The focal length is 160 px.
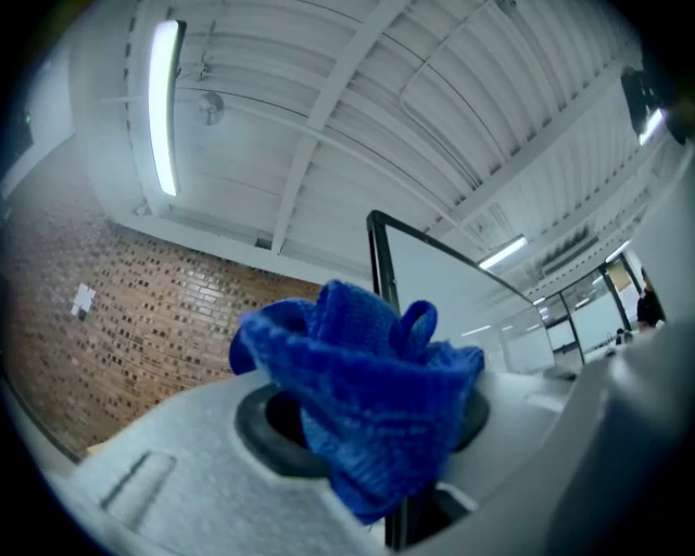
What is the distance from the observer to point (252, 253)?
1.553 m

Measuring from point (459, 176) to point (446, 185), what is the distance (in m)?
0.139

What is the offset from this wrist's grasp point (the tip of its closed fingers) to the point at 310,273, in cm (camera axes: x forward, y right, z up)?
(171.0, -50.3, 10.0)

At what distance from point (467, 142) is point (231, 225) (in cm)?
236.2

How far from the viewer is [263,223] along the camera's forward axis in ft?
5.110

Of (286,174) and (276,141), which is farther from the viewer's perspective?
(286,174)

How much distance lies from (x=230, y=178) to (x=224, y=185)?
11.4 cm

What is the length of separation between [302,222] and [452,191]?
58.51 inches

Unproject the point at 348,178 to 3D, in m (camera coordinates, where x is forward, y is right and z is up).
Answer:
(1.222, -0.047, 0.807)

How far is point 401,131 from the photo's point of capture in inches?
35.42

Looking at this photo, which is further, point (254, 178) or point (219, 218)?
point (219, 218)

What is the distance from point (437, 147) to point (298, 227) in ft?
4.827

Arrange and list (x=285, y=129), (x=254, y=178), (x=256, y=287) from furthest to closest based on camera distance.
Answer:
(x=256, y=287), (x=254, y=178), (x=285, y=129)

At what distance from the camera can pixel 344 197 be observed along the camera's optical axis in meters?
1.373

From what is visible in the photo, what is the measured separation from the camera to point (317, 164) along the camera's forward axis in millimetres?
1110

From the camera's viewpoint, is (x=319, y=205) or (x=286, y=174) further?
(x=319, y=205)

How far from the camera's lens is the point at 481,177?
3.660 feet

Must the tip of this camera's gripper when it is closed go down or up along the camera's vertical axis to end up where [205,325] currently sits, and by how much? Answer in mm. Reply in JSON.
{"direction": "down", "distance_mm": 342}

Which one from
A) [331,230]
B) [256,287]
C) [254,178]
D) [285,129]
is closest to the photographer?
[285,129]

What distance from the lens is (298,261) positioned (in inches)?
71.23

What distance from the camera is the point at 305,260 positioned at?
1.886m

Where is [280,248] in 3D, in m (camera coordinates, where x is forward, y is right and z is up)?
(1.663, -0.784, 0.313)

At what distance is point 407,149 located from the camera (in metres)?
1.006

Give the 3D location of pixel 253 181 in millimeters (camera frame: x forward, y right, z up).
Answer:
(1163, -858, 819)

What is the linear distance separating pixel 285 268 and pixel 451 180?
1821 millimetres

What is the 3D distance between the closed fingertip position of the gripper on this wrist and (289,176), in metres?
1.296

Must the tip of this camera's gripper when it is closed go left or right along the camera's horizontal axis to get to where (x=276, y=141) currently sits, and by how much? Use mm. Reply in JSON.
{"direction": "left", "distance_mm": 563}
